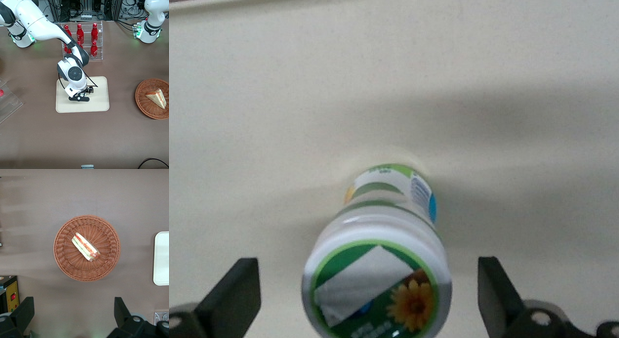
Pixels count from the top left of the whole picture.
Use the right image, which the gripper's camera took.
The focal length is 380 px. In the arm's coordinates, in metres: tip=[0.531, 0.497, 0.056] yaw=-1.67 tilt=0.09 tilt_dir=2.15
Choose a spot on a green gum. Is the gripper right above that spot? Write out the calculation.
Green gum: pixel (378, 288)
Going straight down, the gripper lands at: (370, 260)
Offset right in the picture: about 0.007 m
Offset up in the picture: about 0.008 m (measured parallel to the ground, though from here the point appears below the landing spot)
Picture right, in the arm's axes = (cos(yaw), sin(yaw)) = (cos(-1.67), sin(-1.67)) = (-0.099, -0.995)
Picture up, in the arm's axes = (-sin(yaw), cos(yaw)) = (0.995, -0.099)
Move = offset right * picture right + offset up * picture up = 0.007 * (-0.099, -0.995) + 0.008 * (0.995, -0.099) = (0.007, -0.008) m
Goal = tip + move = (0.531, 0.497) + (0.007, -0.008) = (0.538, 0.489) m
Length of the move = sqrt(0.007^2 + (-0.008)^2) = 0.011 m
Lined up (within 0.02 m)? 0.011 < 0.02, so yes
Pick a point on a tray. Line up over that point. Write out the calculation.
Tray: pixel (224, 93)
Going straight down, the gripper lands at: (370, 260)
Offset right in the picture: about -0.089 m
Offset up in the picture: about 0.066 m
Picture right, in the arm's axes = (cos(yaw), sin(yaw)) = (cos(-1.67), sin(-1.67)) = (-0.099, -0.995)
Picture up, in the arm's axes = (-sin(yaw), cos(yaw)) = (0.995, -0.099)
Move = offset right * picture right + offset up * picture up = -0.089 * (-0.099, -0.995) + 0.066 * (0.995, -0.099) = (0.074, 0.082) m
Goal = tip + move = (0.531, 0.497) + (0.074, 0.082) = (0.605, 0.579) m
Length of the move = sqrt(0.074^2 + 0.082^2) = 0.110 m
Lined up to begin with (within 0.02 m)? 0.110 >= 0.02, so no
